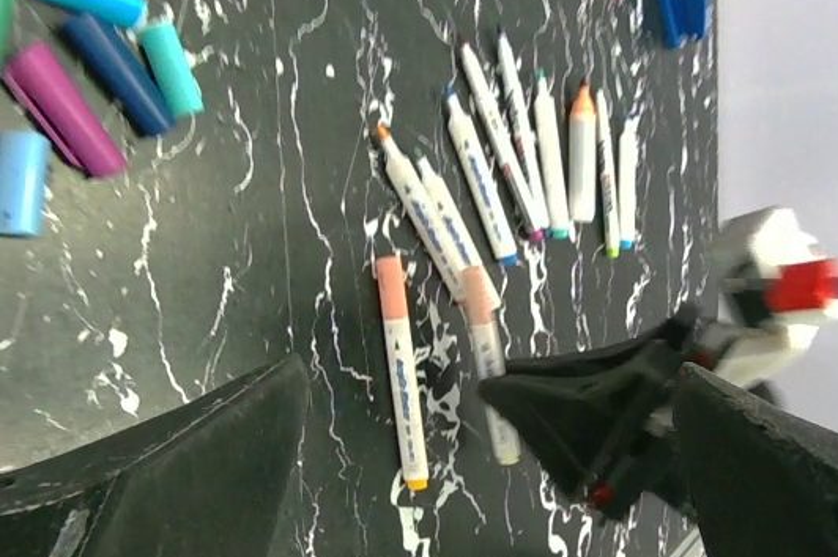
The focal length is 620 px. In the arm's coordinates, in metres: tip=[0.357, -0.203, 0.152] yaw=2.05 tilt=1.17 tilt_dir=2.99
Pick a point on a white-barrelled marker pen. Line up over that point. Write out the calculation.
White-barrelled marker pen: pixel (386, 266)
Going straight down, the gripper lands at: (187, 337)
Gap right in the image ≈ 0.094 m
Gap up in the image ≈ 0.028 m
Image right, in the arm's axes = (cos(yaw), sin(yaw)) = (cos(2.05), sin(2.05)) = (-0.461, 0.887)
Image up, in the arm's axes = (-sin(yaw), cos(yaw)) = (-0.887, -0.461)
Move = gap right × image right + gap up × image up = 0.094 × (-0.461, 0.887) + 0.028 × (-0.887, -0.461) = (-0.068, 0.070) m
Goal = tip + move = (0.357, -0.203) + (-0.068, 0.070) = (0.289, -0.133) m
Length of the move = √((-0.068)² + 0.070²) = 0.098 m
Lined up before the move (within 0.02 m)? 0.098 ≥ 0.02, so no
